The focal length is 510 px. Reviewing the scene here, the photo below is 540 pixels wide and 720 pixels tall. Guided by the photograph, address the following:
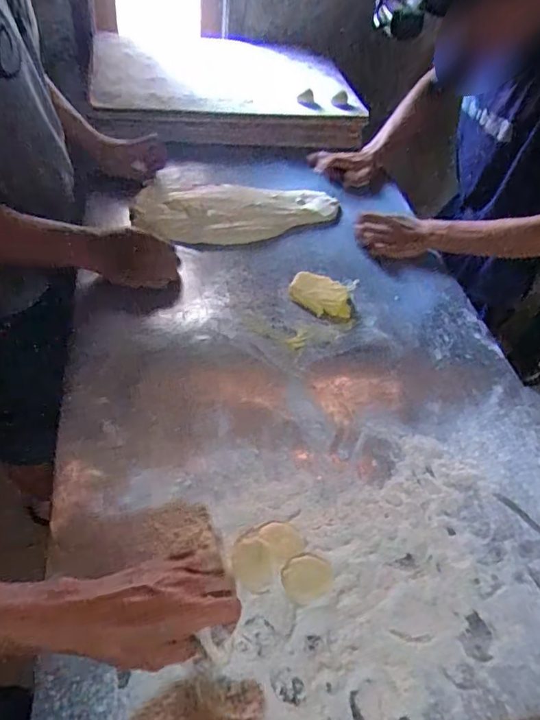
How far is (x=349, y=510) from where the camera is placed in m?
0.582

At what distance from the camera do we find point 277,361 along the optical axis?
718mm

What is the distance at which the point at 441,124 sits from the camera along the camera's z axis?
111.1cm

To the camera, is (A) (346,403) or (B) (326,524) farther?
(A) (346,403)

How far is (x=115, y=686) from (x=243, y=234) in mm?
701

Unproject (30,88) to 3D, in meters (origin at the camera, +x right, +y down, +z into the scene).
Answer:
(-0.335, -0.380, 0.717)

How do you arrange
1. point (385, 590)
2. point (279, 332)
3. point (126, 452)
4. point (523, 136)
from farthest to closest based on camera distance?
point (523, 136) → point (279, 332) → point (126, 452) → point (385, 590)

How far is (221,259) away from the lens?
0.883 meters

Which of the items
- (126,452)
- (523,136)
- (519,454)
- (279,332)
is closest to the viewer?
(126,452)

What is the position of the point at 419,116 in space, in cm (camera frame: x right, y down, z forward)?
(32.2, -52.3, 110.6)

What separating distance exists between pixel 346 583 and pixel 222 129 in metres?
0.986

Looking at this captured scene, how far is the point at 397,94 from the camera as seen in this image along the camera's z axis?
121.7 centimetres

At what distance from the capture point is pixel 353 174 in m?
1.146

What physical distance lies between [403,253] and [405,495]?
1.548 feet

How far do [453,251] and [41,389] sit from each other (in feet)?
2.397

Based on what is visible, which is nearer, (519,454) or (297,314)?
(519,454)

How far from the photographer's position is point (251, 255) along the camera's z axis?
89.0 centimetres

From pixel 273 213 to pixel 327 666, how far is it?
73.6 cm

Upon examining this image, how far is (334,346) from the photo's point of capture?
0.747m

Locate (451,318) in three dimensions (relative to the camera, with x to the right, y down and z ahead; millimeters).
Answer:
(292, -67, 827)

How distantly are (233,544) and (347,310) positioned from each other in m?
0.406

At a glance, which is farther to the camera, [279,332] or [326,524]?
[279,332]

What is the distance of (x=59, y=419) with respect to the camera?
1.999 ft
